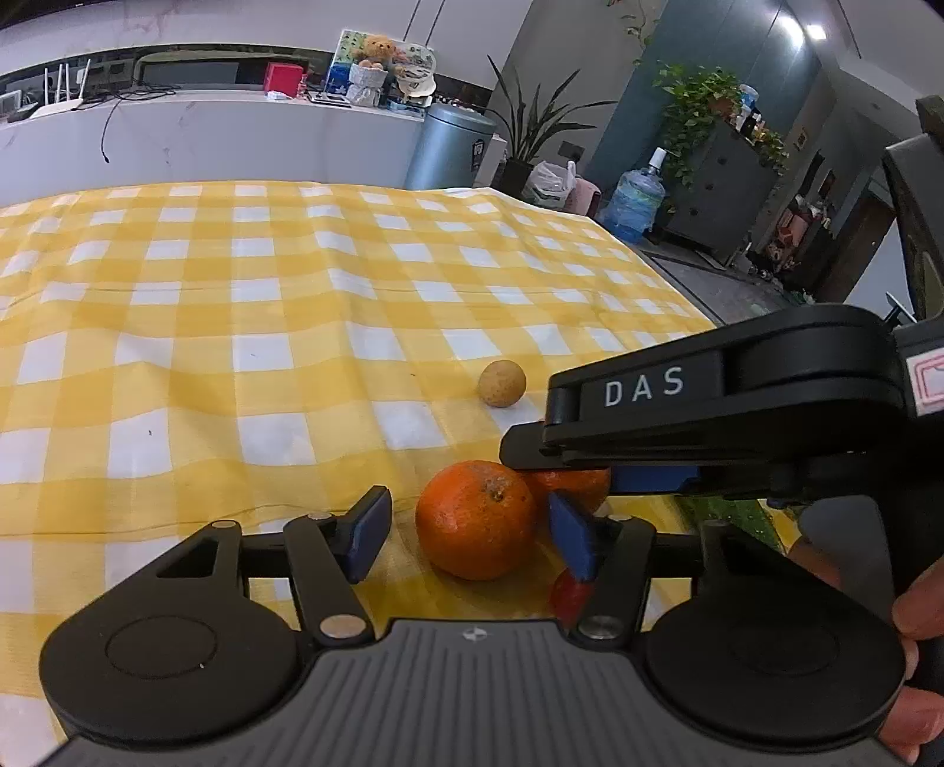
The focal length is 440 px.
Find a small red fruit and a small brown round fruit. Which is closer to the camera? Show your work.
Small red fruit: pixel (566, 592), depth ≈ 14.5 cm
Small brown round fruit: pixel (501, 384), depth ≈ 22.5 cm
Comparison: 14.5 < 22.5
Closer to the camera: small red fruit
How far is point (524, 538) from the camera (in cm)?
14.4
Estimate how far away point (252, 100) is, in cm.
105.8
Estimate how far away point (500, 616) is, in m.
0.145
